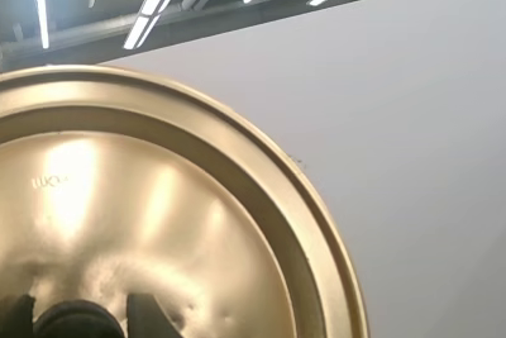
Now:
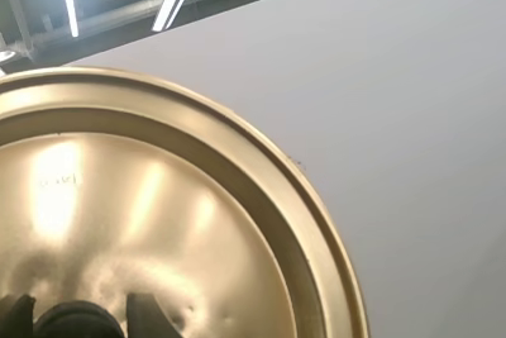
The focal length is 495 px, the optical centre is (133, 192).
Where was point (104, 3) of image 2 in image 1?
[77, 17]
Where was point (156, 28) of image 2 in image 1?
[127, 46]
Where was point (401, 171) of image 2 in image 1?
[375, 214]
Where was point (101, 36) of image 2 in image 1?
[72, 49]
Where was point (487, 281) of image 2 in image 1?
[454, 330]
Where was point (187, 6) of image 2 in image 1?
[160, 27]
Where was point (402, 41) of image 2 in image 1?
[382, 81]
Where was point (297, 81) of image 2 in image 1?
[276, 115]
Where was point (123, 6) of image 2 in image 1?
[95, 22]
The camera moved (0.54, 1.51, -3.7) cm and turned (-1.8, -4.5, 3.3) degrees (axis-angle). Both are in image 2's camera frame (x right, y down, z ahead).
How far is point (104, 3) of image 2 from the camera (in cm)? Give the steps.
Same point in image 1: (77, 17)
Lens distortion: small
Without the rotation = (77, 17) rotated by (1.8, 4.5, -3.3) degrees = (105, 3)
Disparity in x = 105 - 104 = 1 px, too small to triangulate
Depth: about 473.5 cm
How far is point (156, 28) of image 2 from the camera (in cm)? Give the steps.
Same point in image 1: (127, 46)
Lens distortion: small
Without the rotation = (127, 46) rotated by (1.8, 4.5, -3.3) degrees = (157, 28)
Disparity in x = 157 - 156 = 1 px, too small to triangulate
Depth: about 459.1 cm
